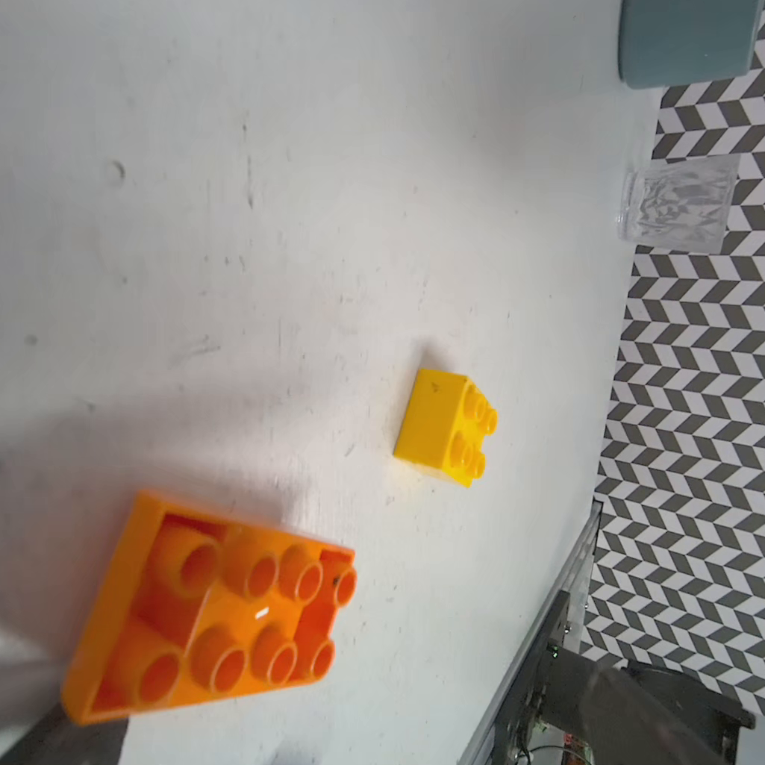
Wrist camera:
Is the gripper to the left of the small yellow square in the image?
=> yes
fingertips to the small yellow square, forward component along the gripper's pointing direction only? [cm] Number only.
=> 8.6
